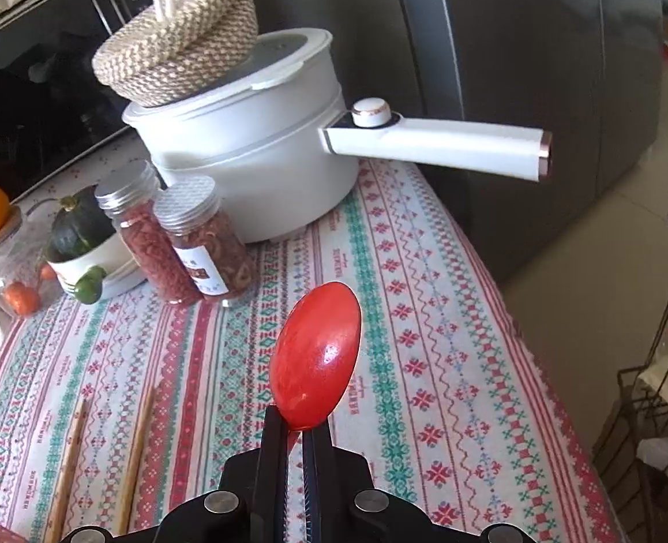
### What's the z-distance of pixel column 28, row 455 from the camera? Roughly is fine.
308 mm.

### Depth of pixel column 366, row 36 from the viewer? Roughly is fine.
519 mm.

### Work out how far pixel column 484, row 481 is from pixel column 28, row 455. Roughly is fine.
410 mm.

